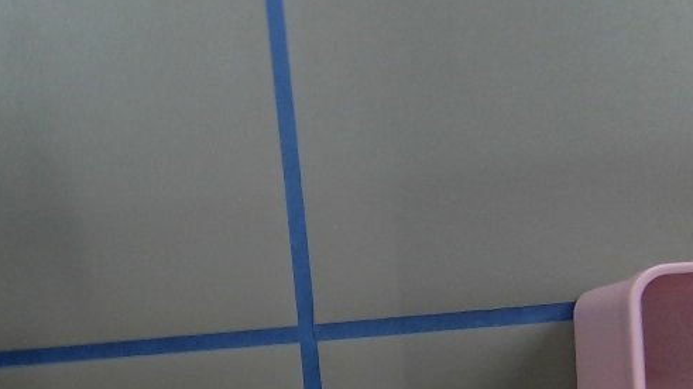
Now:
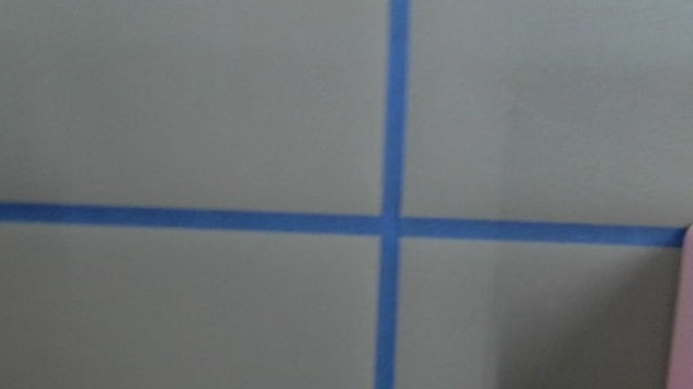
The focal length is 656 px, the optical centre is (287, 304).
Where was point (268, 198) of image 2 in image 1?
[202, 322]
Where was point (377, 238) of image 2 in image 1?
[297, 345]
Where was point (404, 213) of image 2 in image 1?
[317, 320]
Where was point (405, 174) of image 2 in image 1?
[313, 287]
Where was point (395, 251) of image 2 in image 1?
[314, 354]
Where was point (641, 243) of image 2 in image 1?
[534, 320]
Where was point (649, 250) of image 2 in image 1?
[542, 325]
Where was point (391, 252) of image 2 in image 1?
[311, 356]
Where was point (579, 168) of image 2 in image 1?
[465, 263]
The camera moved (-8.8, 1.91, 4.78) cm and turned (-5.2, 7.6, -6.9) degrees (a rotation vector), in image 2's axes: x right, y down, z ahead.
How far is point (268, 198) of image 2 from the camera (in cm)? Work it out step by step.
Same point in image 1: (202, 322)
Lens distortion: small
Corrected for the turn = (202, 322) rotated by (5.2, -7.6, 6.9) degrees = (113, 246)
Disparity in x = 113 - 268 = -155 px
Pixels from centre = 113 - 287 = -174 px
Depth = (focal length * move right - pixels from centre * move ahead) / disparity = (656 * (-8.8) - (-174) * 4.78) / (-155) = (-5772.8 - (-831.72)) / (-155) = -4941.08 / (-155) = 31.9 cm
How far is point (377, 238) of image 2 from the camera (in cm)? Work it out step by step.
Same point in image 1: (297, 345)
Lens distortion: small
Corrected for the turn = (297, 345) rotated by (5.2, -7.6, 6.9) degrees = (208, 281)
Disparity in x = 208 - 377 = -169 px
Pixels from centre = 208 - 287 = -79 px
Depth = (focal length * move right - pixels from centre * move ahead) / disparity = (656 * (-8.8) - (-79) * 4.78) / (-169) = (-5772.8 - (-377.62)) / (-169) = -5395.18 / (-169) = 31.9 cm
